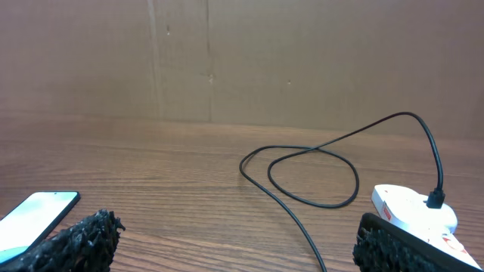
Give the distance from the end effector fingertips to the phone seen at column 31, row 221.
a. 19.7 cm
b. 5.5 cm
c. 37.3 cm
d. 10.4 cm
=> c. 37.3 cm
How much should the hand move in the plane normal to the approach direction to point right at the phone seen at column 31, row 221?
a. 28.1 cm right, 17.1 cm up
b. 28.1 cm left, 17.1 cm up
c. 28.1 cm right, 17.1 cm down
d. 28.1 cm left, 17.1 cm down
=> d. 28.1 cm left, 17.1 cm down
